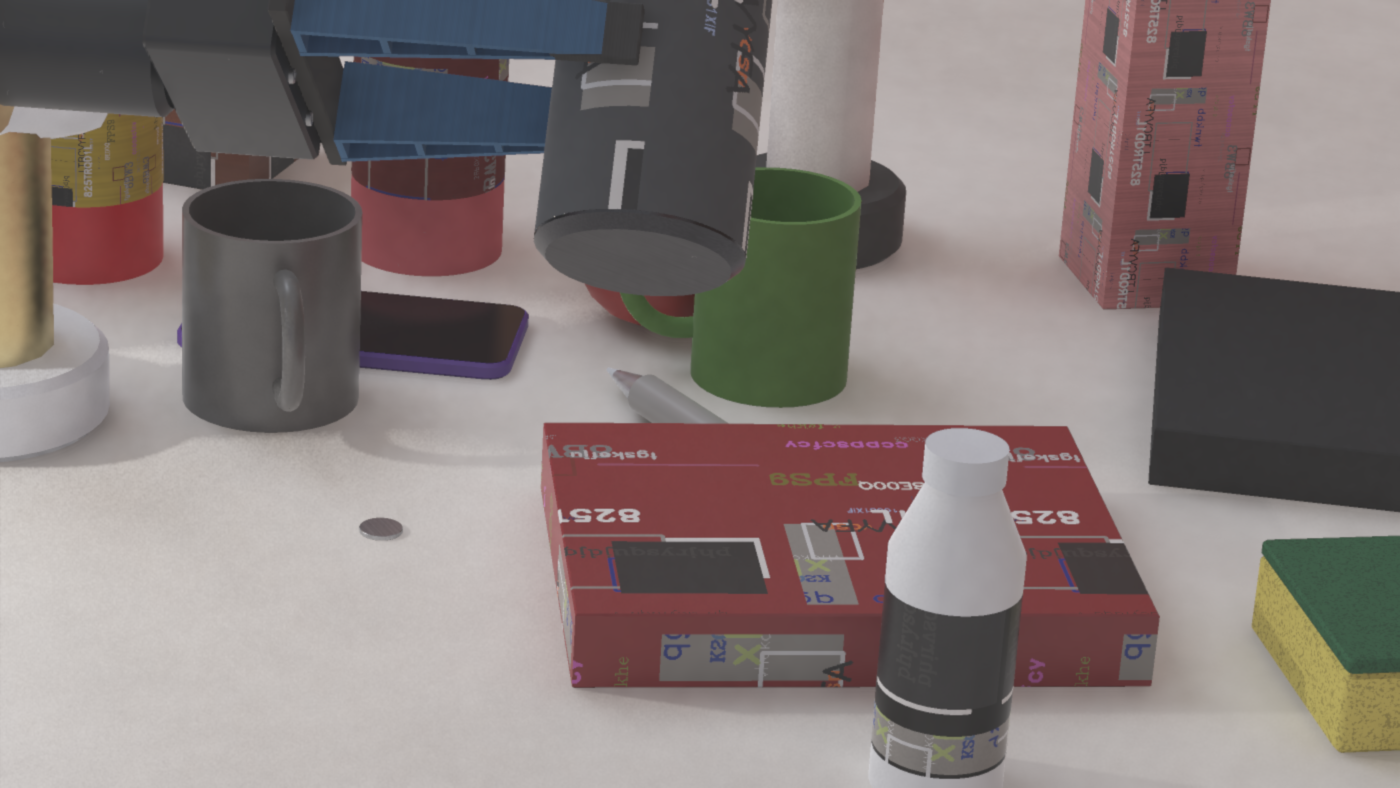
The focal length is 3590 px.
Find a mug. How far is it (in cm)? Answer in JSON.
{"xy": [271, 305], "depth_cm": 155.9}
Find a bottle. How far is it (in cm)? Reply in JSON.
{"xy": [950, 623], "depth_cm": 128.0}
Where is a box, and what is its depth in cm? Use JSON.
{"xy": [806, 554], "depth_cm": 142.9}
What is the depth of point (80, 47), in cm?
112.0
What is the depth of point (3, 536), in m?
1.475
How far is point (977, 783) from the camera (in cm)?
131.1
